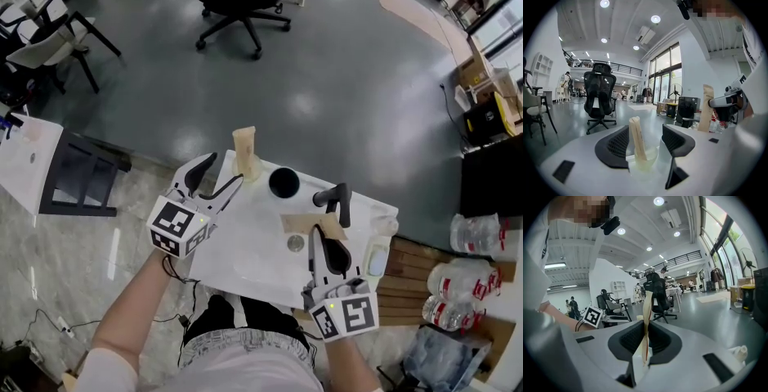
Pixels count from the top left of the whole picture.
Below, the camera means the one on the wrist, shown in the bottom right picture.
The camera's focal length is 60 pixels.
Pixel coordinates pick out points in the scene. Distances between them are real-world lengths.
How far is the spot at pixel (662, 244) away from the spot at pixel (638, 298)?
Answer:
5.95 m.
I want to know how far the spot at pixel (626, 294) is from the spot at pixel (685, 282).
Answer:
6.36 m.
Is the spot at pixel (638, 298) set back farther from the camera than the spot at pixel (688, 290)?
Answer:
No.
